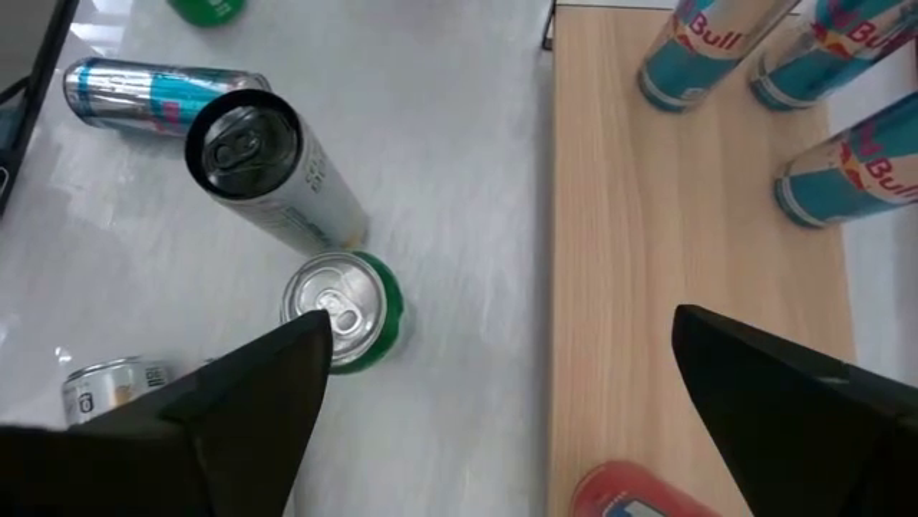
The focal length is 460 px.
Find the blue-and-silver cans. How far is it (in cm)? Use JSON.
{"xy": [848, 164], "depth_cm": 25.5}
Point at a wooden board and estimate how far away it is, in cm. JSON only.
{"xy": [630, 287], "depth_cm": 31.0}
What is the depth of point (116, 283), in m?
0.354
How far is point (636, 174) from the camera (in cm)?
32.6
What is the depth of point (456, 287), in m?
0.353
